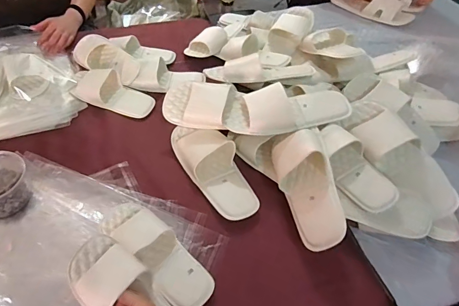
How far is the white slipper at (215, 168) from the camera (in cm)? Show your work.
Edge pixels: (180, 127), (237, 221)
Real span across the line of sight: about 23.4 cm
Apparent span = sqrt((237 - 180)^2 + (221 - 127)^2) = 110 px
Focal length: about 340 px
Depth = focal length * real span / apparent span = 340 * 23.4 / 110 = 72.3 cm
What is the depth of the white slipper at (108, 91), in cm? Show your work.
Edge pixels: (76, 78), (155, 104)
Real span across the line of sight: about 21.2 cm
Apparent span = sqrt((155 - 76)^2 + (104 - 78)^2) = 83 px
Depth = focal length * real span / apparent span = 340 * 21.2 / 83 = 86.8 cm
